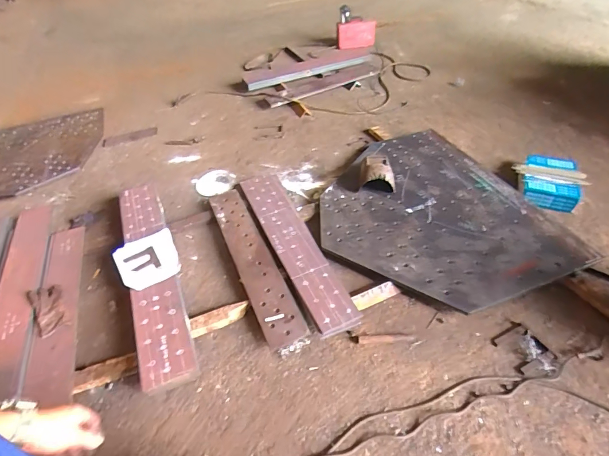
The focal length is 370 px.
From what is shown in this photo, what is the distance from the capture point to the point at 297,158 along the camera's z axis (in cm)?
247.7

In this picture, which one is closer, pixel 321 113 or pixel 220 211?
pixel 220 211

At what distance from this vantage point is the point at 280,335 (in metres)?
1.498

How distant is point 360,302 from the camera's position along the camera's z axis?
1.592 meters

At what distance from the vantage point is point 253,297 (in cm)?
163.2

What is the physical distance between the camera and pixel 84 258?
1.877 m

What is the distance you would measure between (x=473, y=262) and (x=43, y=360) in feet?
6.092

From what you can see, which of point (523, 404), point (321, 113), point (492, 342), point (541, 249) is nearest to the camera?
point (523, 404)

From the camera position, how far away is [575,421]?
1.241 meters

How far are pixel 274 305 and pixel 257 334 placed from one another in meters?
0.145

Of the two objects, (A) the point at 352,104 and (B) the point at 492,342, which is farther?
(A) the point at 352,104

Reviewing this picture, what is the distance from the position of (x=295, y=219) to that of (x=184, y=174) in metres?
0.862

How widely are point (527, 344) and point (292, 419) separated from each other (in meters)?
0.917

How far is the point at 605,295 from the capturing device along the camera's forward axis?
1.506 meters

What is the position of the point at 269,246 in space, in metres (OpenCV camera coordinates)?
(-0.170, 0.089, 1.820)

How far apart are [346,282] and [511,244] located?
0.758 m

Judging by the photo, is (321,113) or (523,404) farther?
(321,113)

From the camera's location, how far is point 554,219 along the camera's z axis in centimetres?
177.1

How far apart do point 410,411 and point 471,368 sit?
0.291 metres

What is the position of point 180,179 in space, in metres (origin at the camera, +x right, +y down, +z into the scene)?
(-0.764, -0.300, 2.294)

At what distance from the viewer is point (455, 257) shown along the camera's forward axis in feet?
5.418

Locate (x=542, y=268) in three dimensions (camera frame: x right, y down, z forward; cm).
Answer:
(99.5, 17.2, 155.2)

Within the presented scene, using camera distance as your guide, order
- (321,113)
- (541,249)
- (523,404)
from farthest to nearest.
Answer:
1. (321,113)
2. (541,249)
3. (523,404)
